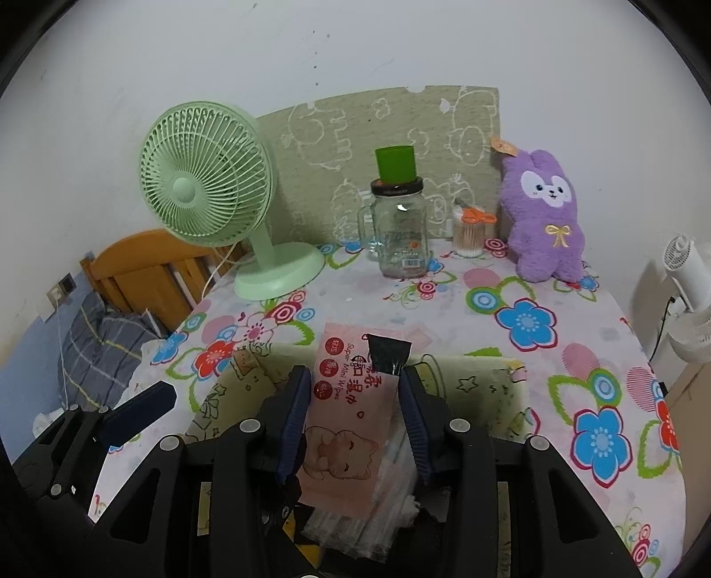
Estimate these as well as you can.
Question: Quick one: depth of the purple plush rabbit at pixel (544, 218)? Round it. Don't use digits.
Answer: Twelve inches

Question: How much is the distance from the purple plush rabbit at pixel (544, 218) to pixel (470, 125)? Round it. Don't use digits.
Answer: Eight inches

Question: Work out how far the mint-green desk fan at pixel (213, 196) is from the camera's viewpoint. Round it. Don't use digits.
Answer: Eleven inches

Question: Find the depth of pixel (470, 125). Round it. Don't use digits.
Answer: Fourteen inches

Question: I'd like the distance from the camera to the flowered cloth at pixel (524, 320). Round it. Don't use digits.
Answer: Eleven inches

Question: I'd like the distance from the camera to pixel (452, 190). Round it. Don't use digits.
Answer: Seventeen inches

Question: Looking at this photo, what's the depth of pixel (219, 369)? Round it. Don't use digits.
Answer: Twelve inches

Question: Please estimate how far pixel (340, 122) lies from the mint-green desk fan at pixel (213, 196). Round it. Don't use digits.
Answer: Ten inches

